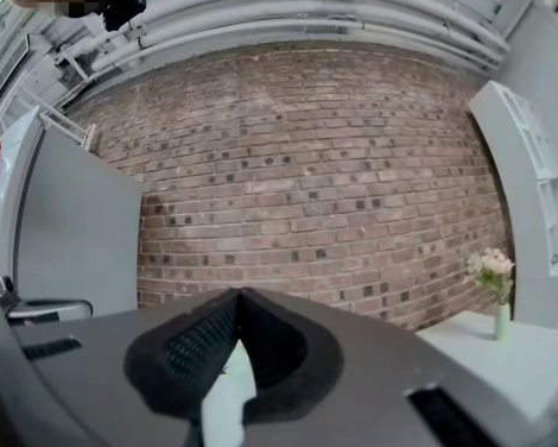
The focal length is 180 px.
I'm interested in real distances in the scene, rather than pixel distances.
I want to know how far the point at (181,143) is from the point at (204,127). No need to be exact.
15 cm.
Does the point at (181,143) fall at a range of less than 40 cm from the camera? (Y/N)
N.
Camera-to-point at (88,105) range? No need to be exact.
79 cm.
